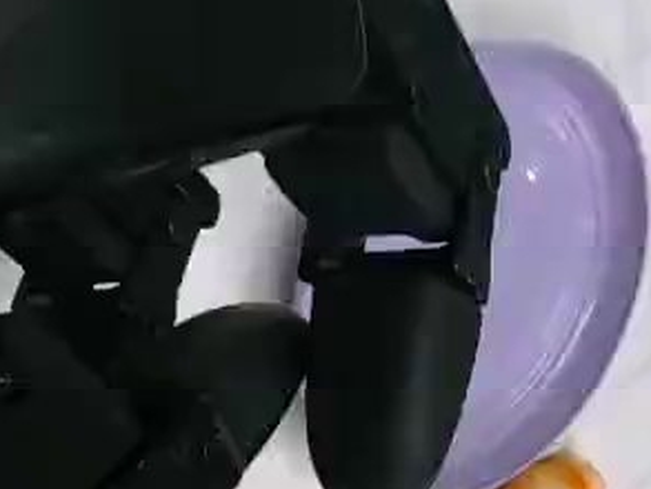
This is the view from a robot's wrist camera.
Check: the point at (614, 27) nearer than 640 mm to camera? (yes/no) yes
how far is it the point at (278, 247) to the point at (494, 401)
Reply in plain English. approx 149 mm
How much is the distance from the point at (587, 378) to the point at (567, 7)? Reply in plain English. My estimate is 177 mm.
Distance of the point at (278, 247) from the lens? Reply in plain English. 325 mm or so.
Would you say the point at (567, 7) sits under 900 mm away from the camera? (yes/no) yes
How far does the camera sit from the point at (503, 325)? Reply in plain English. The camera is 402 mm from the point at (503, 325).
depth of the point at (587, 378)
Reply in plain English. The camera is 427 mm from the point at (587, 378).
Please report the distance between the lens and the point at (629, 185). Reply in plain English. Depth: 408 mm.
